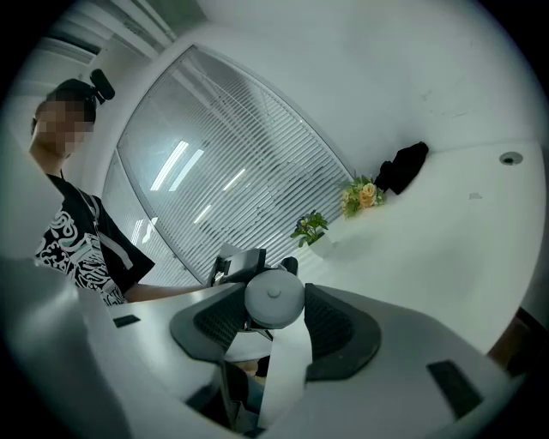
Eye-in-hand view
sensor-to-spot at x=245, y=237 distance	66.1 cm.
the round pale-grey tape measure at pixel x=274, y=297 compared to the spot at x=298, y=156, nearer	The round pale-grey tape measure at pixel x=274, y=297.
the spot at x=347, y=136 range from camera	47.9 cm.
